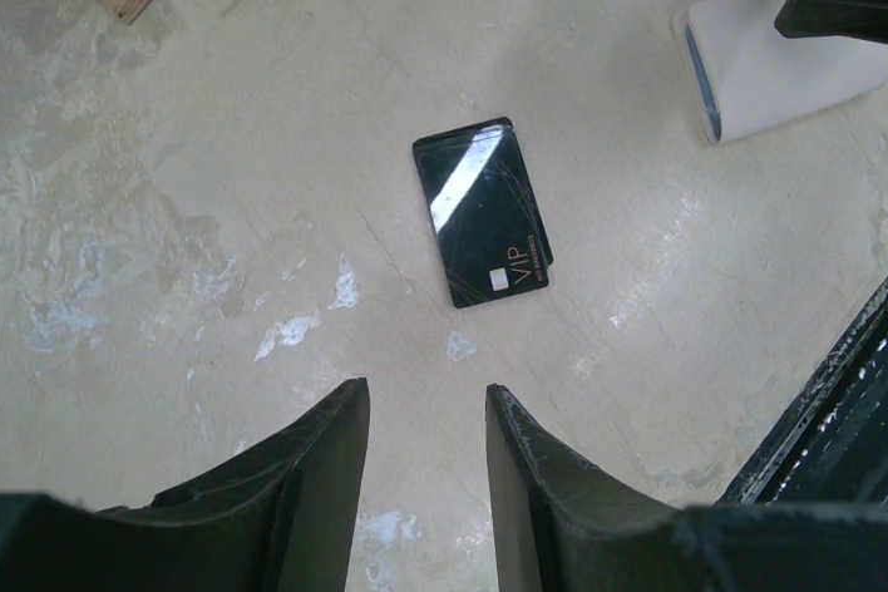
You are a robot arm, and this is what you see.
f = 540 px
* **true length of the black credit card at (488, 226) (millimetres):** 93
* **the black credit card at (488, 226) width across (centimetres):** 5.7
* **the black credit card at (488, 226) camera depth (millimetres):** 291
